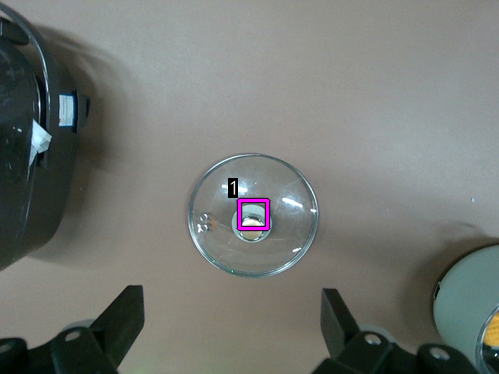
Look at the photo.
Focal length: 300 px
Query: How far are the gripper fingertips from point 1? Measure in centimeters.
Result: 36.0 cm.
